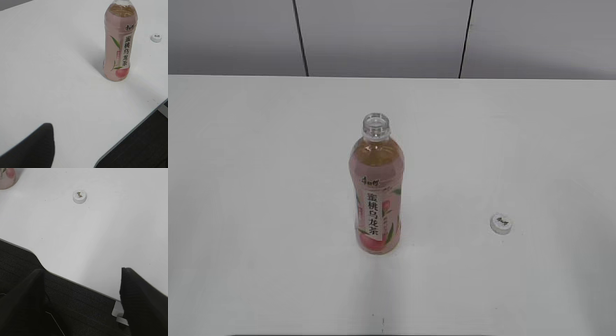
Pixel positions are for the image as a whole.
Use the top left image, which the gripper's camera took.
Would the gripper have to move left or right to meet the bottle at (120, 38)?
Right
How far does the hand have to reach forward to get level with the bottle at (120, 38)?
Around 27.6 centimeters
